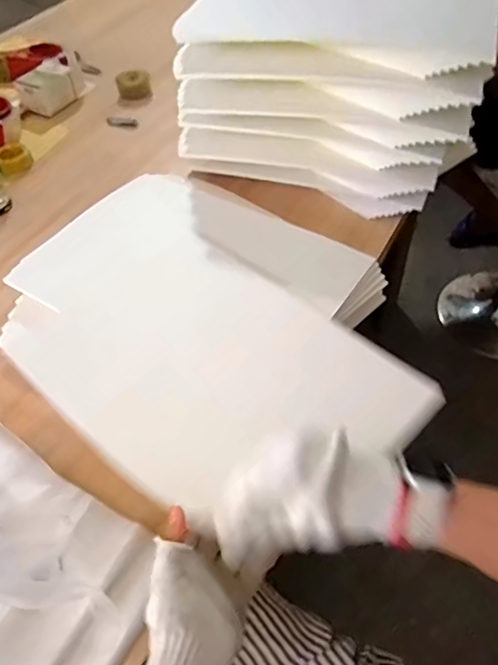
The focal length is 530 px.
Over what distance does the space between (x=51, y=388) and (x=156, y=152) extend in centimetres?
64.6

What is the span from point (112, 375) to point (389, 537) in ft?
1.18

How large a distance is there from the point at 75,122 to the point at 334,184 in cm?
67.7

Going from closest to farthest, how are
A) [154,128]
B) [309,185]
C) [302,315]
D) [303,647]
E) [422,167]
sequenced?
[303,647], [302,315], [422,167], [309,185], [154,128]

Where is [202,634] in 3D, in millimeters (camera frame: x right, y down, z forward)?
(-33, 214, 377)

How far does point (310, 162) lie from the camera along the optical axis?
2.787 feet

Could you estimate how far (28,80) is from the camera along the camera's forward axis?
3.645 feet

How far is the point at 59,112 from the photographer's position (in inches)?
45.84

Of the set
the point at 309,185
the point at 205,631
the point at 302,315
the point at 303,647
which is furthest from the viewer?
the point at 309,185

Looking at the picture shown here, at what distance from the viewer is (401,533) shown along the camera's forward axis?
376mm

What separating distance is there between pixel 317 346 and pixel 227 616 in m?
0.31

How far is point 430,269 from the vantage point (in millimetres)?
1817

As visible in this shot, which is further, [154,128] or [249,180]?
[154,128]

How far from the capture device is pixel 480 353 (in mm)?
1776

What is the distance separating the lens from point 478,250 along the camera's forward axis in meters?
1.81

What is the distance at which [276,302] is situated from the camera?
2.124 ft

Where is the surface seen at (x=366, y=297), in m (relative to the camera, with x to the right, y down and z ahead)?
(0.167, -0.050, 0.744)

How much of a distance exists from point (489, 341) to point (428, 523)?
154.7 centimetres

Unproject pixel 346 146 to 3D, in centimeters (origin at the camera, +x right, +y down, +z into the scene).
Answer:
(14.9, -28.3, 79.5)

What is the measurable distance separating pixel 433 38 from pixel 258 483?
0.74 metres

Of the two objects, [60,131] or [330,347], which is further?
[60,131]

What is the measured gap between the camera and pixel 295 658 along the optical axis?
1.730 ft

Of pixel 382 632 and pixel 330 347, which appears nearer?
pixel 330 347
